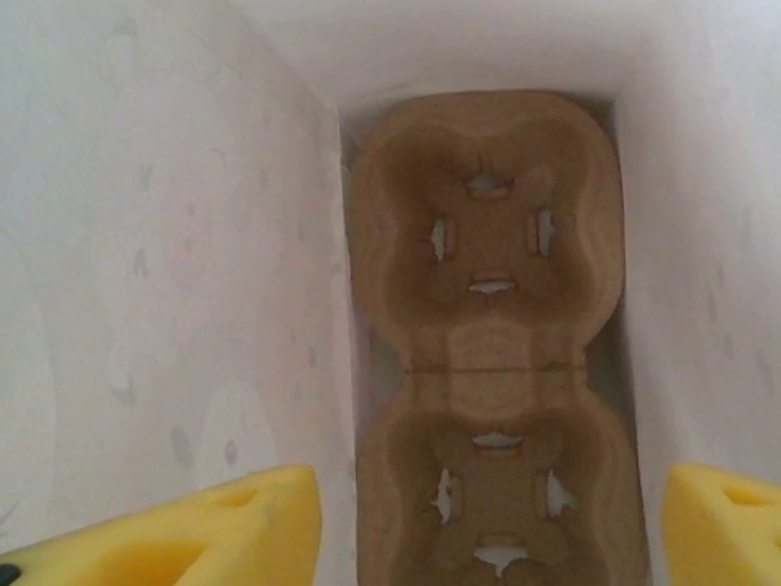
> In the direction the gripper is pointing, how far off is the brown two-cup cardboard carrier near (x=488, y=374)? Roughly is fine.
13 centimetres.
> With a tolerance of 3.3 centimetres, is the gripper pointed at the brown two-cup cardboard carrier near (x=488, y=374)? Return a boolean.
False
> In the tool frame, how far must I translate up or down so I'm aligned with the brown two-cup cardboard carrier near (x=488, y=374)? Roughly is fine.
Down: 8 centimetres.
